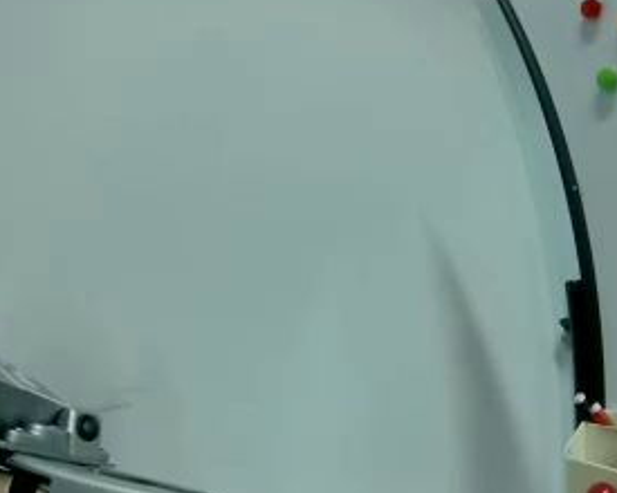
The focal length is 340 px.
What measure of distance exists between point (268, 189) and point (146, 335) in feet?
1.247

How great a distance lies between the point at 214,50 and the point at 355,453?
0.991 meters

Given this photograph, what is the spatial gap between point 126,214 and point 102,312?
7.59 inches

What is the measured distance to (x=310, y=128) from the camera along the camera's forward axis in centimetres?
82.4

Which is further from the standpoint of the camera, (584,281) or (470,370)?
(470,370)

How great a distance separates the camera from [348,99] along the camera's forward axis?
0.889 meters

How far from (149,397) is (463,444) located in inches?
29.32

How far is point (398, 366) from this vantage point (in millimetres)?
709

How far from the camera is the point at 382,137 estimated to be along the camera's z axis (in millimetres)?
885

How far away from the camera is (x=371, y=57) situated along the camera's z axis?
0.969m

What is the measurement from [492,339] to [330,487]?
580 mm

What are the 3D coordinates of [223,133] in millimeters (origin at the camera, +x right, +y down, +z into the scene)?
(-182, -248, 754)

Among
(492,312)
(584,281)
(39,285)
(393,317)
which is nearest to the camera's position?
(584,281)

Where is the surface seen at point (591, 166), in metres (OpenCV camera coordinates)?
(0.330, -0.119, 0.345)

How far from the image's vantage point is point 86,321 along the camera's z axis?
56.0 centimetres

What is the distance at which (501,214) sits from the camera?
0.961m

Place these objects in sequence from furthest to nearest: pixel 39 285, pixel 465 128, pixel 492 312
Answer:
pixel 465 128
pixel 492 312
pixel 39 285

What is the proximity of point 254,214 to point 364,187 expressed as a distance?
0.271 metres

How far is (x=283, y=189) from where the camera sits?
0.755 meters

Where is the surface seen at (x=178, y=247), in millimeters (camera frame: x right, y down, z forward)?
(-249, -5, 652)

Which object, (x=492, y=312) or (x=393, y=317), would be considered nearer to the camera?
(x=393, y=317)

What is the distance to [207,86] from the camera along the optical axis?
0.780 metres
